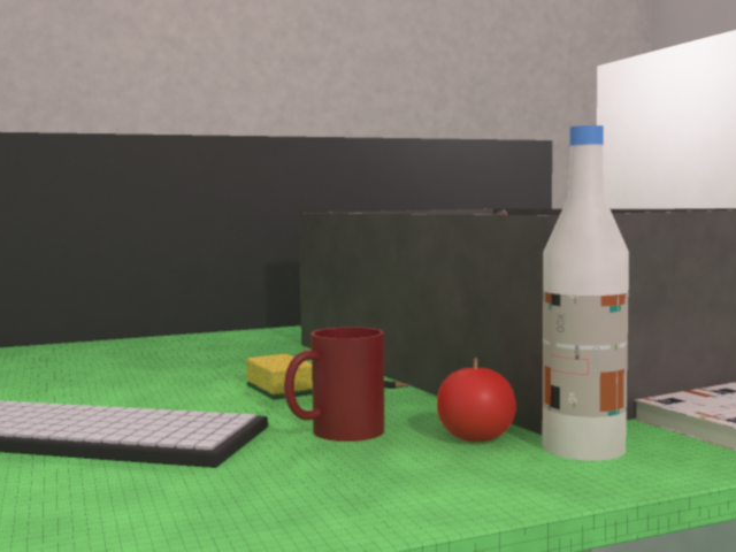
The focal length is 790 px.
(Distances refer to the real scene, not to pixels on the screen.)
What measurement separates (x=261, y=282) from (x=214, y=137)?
0.924ft

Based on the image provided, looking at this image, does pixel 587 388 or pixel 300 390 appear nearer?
pixel 587 388

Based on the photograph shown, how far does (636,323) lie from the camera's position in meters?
0.843

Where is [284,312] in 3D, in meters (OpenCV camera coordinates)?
(-0.160, 0.070, 1.512)

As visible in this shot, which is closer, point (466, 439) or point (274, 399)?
point (466, 439)

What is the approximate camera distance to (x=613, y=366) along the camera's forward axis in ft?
2.340

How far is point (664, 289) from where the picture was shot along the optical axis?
859mm

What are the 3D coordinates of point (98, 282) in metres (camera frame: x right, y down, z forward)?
(-0.474, 0.011, 1.380)

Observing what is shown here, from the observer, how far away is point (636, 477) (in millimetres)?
672

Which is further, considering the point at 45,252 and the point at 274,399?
the point at 45,252

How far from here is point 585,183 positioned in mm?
717

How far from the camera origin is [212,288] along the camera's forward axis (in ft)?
4.778

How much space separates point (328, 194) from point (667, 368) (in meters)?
0.812

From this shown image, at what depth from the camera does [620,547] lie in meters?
1.765

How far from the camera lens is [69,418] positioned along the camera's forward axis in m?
0.821

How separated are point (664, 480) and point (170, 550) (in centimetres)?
40.4

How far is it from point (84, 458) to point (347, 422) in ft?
0.825
